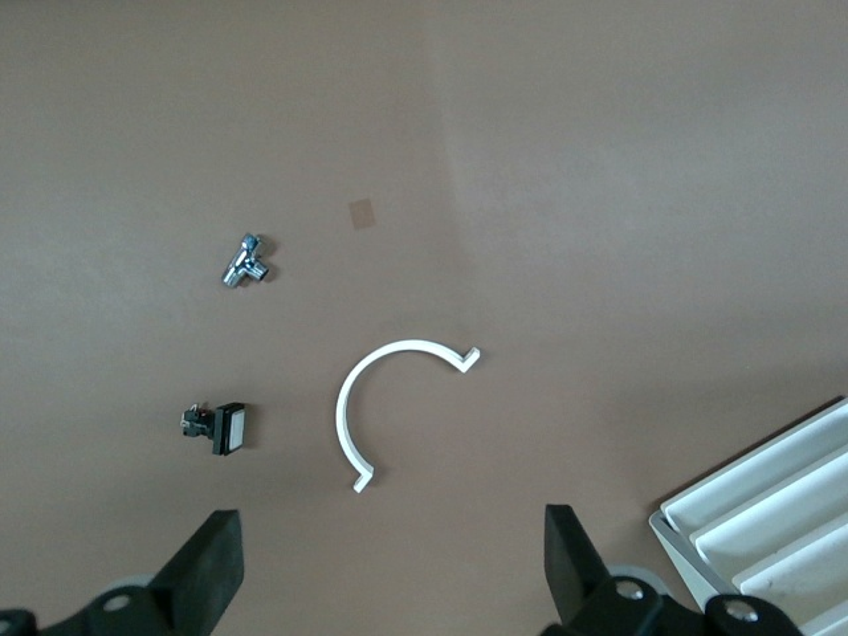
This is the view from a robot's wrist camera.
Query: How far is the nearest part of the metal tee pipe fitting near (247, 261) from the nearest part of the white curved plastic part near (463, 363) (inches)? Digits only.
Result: 5.3
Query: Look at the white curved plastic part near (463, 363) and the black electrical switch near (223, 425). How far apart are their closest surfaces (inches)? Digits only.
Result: 3.9
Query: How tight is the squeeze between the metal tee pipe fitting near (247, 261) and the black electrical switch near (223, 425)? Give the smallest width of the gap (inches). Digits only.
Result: 4.8
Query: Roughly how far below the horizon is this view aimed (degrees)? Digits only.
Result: 88
